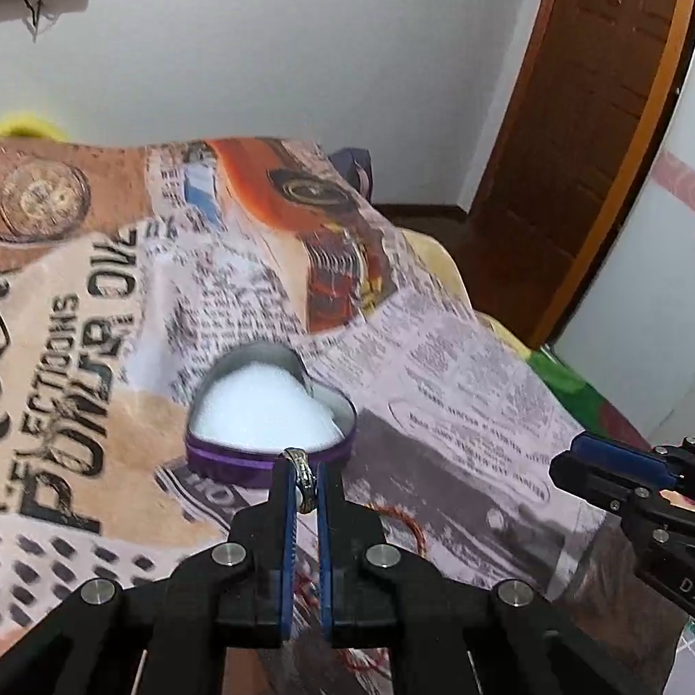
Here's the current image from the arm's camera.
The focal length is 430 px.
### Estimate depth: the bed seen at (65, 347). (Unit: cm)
about 27.9 cm

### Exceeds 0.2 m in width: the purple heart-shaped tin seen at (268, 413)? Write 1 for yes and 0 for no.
0

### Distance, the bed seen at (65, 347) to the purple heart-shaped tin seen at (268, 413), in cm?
about 16.3 cm

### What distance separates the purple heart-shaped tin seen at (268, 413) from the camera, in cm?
about 26.1 cm

